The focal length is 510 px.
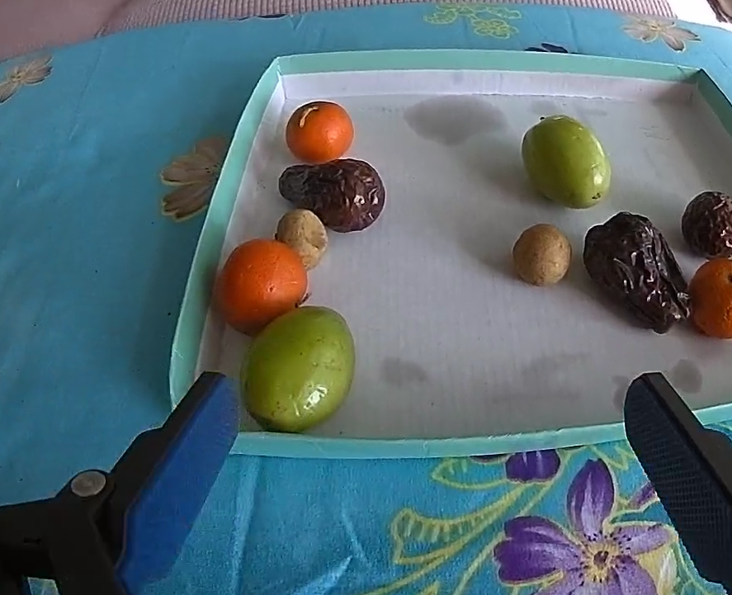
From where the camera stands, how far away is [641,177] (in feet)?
0.82

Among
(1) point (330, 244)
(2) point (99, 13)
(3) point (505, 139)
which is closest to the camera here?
(1) point (330, 244)

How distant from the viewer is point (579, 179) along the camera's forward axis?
21.5 cm

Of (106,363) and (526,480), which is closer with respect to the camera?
(526,480)

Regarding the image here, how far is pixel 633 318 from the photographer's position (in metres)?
0.20

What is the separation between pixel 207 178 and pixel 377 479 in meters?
0.19

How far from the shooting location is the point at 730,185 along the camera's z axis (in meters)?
0.24

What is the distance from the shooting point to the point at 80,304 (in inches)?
9.09

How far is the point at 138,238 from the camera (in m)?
0.26

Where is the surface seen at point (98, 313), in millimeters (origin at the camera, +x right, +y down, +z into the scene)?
(-133, 11, 227)

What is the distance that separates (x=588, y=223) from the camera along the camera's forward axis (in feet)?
0.76

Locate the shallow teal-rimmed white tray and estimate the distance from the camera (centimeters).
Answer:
(595,432), 15.3 centimeters

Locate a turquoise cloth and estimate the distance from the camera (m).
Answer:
(17, 199), 0.284 m

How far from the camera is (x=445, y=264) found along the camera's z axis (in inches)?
8.91

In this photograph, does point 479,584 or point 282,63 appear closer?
point 479,584

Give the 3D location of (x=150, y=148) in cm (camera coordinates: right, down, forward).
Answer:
(-14.3, -9.2, 30.0)

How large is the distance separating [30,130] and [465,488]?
39.7cm

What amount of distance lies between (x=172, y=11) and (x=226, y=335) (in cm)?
42.4

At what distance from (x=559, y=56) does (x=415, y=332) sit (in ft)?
0.68
